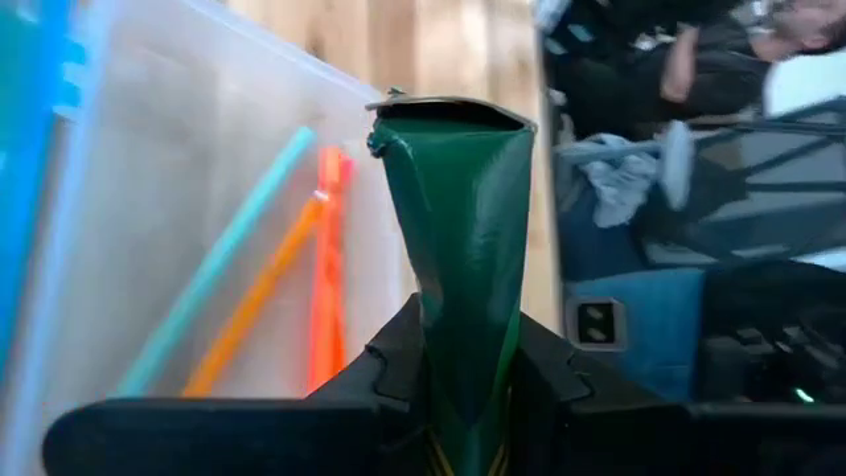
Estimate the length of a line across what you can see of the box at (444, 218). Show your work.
Physical span ~ 5.5 cm
Endpoints: (428, 416), (454, 98)
Span in pixels = sqrt((454 - 428)**2 + (416 - 98)**2) = 319 px
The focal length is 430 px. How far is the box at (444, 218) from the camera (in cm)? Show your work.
Distance = focal length * physical span / span in pixels = 430 * 5.5 / 319 = 7.4 cm
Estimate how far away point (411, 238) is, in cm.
6.9
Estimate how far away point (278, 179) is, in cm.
20.4
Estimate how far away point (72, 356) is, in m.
0.143
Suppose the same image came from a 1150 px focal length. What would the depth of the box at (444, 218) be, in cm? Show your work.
Distance = focal length * physical span / span in pixels = 1150 * 5.5 / 319 = 19.8 cm
